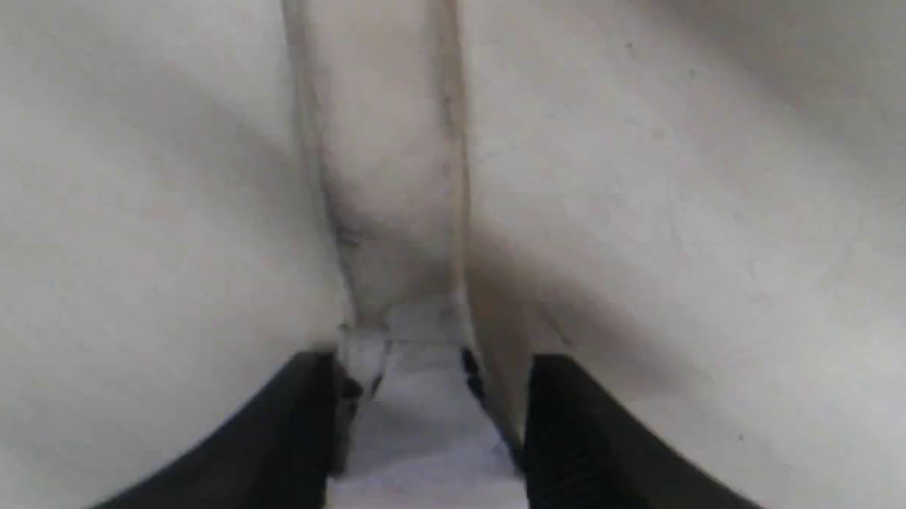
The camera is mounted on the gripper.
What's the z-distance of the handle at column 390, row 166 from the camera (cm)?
10.5cm.
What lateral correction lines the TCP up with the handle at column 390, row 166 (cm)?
0.7cm left.
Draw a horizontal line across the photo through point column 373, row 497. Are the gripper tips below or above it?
Above.
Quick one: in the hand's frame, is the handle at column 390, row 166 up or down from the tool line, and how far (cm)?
4.4cm up.
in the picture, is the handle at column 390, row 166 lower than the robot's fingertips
No.
